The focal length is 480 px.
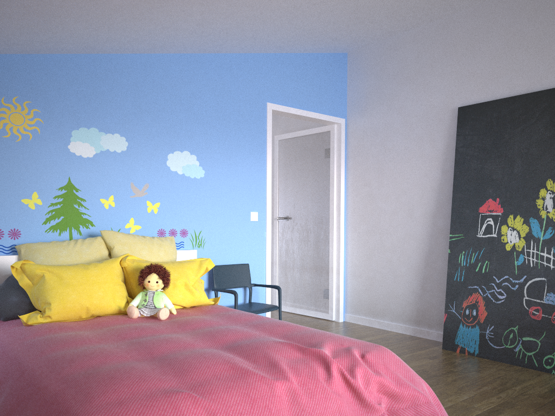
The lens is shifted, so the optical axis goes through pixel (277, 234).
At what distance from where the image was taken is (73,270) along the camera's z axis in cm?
274

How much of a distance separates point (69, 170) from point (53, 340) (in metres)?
1.48

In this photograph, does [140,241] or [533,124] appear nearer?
[140,241]

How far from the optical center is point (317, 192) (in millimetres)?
5215

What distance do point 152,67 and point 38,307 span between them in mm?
1987

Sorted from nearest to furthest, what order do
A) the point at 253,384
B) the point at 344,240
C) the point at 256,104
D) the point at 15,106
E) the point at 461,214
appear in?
the point at 253,384 < the point at 15,106 < the point at 461,214 < the point at 256,104 < the point at 344,240

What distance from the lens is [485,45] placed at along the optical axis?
388 centimetres

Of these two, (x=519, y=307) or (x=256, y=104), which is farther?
(x=256, y=104)

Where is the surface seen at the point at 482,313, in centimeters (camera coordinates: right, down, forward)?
(158, 62, 371)

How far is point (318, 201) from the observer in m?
5.21

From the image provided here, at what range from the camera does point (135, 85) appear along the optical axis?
3.59m

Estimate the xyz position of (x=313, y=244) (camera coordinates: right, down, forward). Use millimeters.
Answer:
(390, 106, 5274)

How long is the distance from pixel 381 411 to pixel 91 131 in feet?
8.79

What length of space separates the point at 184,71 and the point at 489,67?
2.45 m

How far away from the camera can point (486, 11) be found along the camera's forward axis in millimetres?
3871

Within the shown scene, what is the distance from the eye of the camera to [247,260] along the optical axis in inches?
168

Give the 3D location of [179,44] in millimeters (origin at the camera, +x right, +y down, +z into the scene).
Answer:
(-724, -1401, 3531)

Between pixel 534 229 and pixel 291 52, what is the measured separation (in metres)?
2.63

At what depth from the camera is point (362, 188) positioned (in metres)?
4.89

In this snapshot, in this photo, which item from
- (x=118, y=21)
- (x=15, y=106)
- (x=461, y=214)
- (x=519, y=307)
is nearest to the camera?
(x=118, y=21)

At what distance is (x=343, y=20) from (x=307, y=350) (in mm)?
2707

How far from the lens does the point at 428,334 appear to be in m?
4.29

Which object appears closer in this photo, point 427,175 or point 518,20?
point 518,20
